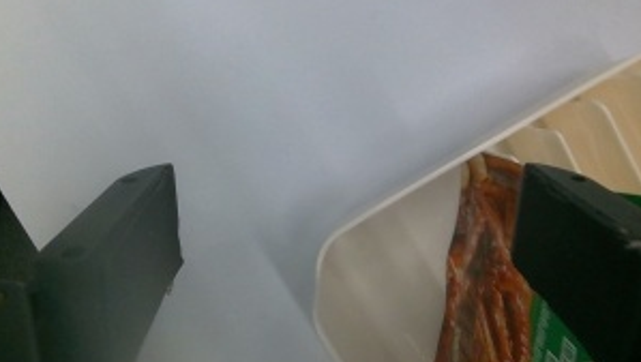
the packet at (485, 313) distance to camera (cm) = 23.5
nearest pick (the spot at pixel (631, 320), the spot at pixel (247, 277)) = spot at pixel (631, 320)
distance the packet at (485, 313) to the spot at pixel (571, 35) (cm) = 17.5
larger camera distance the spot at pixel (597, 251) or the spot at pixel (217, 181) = spot at pixel (217, 181)
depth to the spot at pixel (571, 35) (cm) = 28.2
